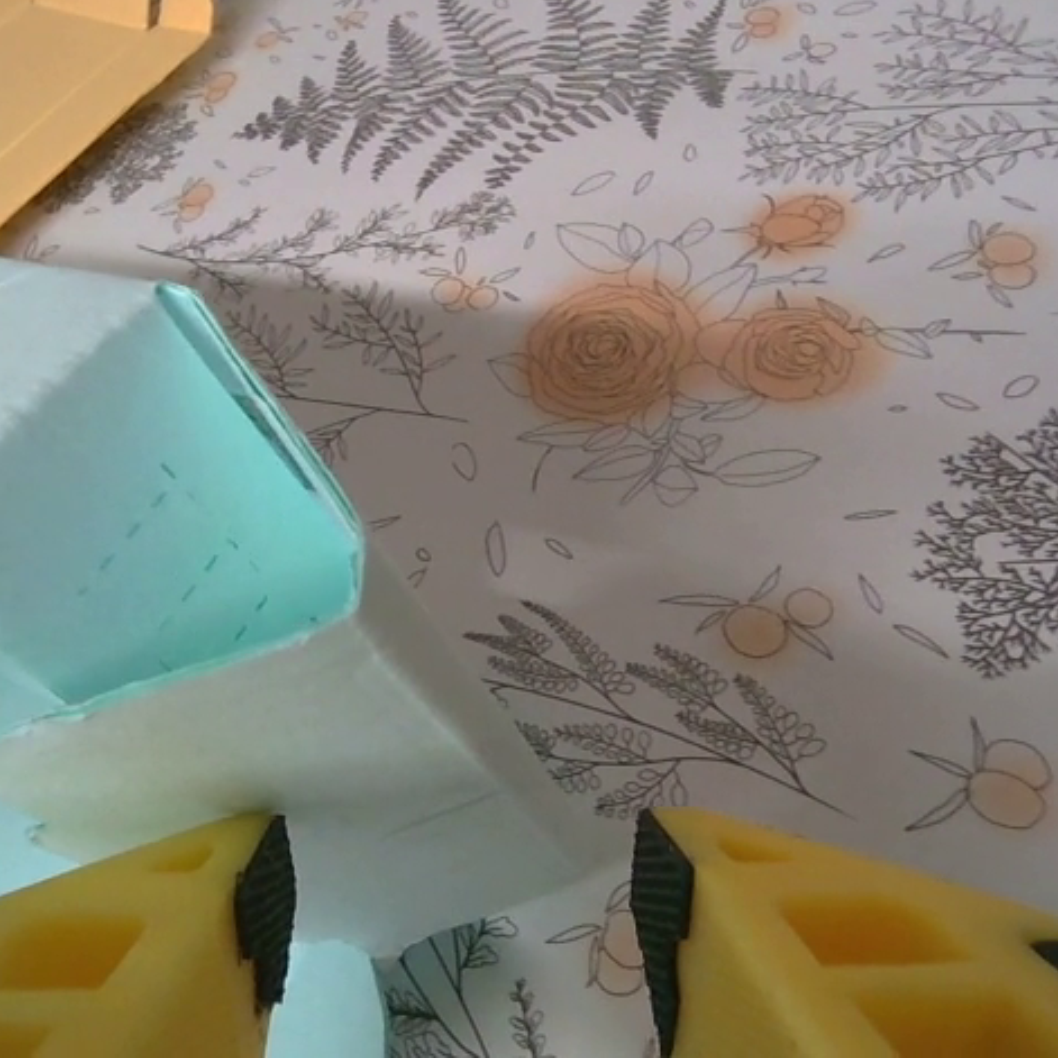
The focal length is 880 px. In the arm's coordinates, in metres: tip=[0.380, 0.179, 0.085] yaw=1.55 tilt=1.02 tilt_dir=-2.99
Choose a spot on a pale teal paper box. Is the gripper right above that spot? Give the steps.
Pale teal paper box: at (34, 463)
Where the gripper would land: (569, 931)
Error right in the image: about -0.030 m
Error up in the image: about 0.028 m
Image right, in the arm's axes = (cos(yaw), sin(yaw)) = (cos(1.55), sin(1.55)) = (0.021, 1.000)
Image up, in the arm's axes = (-sin(yaw), cos(yaw)) = (-1.000, 0.021)
Move = error right * image right + error up * image up = -0.030 * (0.021, 1.000) + 0.028 * (-1.000, 0.021) = (-0.029, -0.029) m
Goal = tip + move = (0.380, 0.179) + (-0.029, -0.029) = (0.351, 0.150) m
Distance to move = sqrt((-0.029)^2 + (-0.029)^2) = 0.041 m
Lined up (within 0.02 m)? 0.041 >= 0.02, so no
